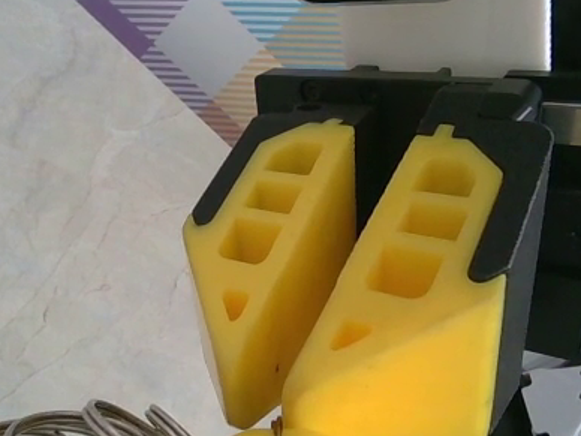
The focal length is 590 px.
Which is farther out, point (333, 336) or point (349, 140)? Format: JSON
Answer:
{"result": "point (349, 140)"}
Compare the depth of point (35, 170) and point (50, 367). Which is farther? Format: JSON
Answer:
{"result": "point (35, 170)"}
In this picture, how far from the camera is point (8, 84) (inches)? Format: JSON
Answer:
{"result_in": 17.2}
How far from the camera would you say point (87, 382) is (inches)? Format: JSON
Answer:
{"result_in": 13.6}
